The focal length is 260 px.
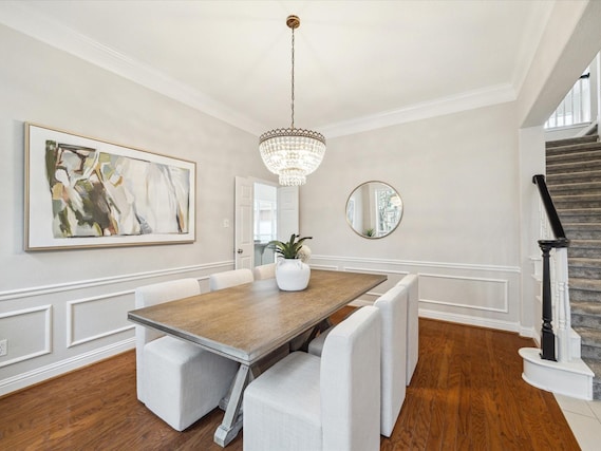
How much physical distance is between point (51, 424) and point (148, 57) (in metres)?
3.07

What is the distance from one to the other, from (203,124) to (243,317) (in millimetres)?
2827

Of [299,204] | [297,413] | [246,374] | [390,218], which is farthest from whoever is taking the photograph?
[299,204]

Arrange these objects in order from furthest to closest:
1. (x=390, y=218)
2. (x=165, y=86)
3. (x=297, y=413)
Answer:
(x=390, y=218) → (x=165, y=86) → (x=297, y=413)

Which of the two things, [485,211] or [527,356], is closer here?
[527,356]

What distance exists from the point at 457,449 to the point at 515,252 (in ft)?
8.24

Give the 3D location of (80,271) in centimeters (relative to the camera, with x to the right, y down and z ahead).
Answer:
(-195, 41, 237)

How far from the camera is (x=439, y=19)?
83.5 inches

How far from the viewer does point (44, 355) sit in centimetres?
215

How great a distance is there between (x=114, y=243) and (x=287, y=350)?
1931mm

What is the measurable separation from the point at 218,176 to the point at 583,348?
408 centimetres

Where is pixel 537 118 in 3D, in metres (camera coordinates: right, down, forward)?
(2.41, -1.09, 2.67)

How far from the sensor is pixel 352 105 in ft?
11.9

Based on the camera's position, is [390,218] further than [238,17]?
Yes

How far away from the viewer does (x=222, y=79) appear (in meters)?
3.01

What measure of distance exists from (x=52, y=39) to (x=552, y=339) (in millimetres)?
4712

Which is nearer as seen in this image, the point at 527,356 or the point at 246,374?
the point at 246,374

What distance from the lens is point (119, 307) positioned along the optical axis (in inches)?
103

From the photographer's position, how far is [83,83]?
7.85ft

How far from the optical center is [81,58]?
238 cm

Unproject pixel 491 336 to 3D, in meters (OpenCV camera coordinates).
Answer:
(2.15, 1.25, 2.95)

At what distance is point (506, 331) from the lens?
10.1 ft

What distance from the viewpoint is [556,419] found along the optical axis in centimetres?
167
